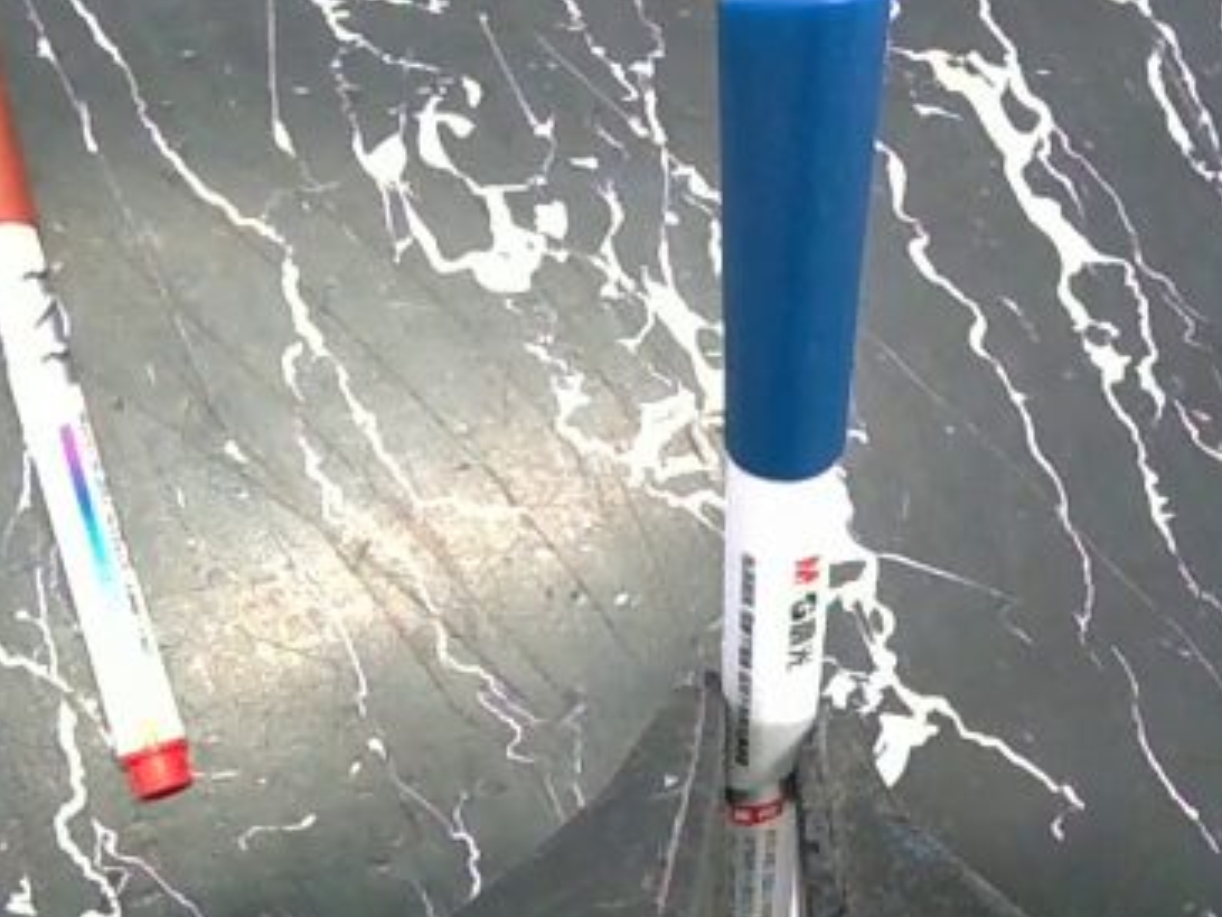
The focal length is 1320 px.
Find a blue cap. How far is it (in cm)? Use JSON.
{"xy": [797, 45], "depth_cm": 8.9}
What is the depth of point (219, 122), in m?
0.247
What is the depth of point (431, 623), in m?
0.246
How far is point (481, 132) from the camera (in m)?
0.267
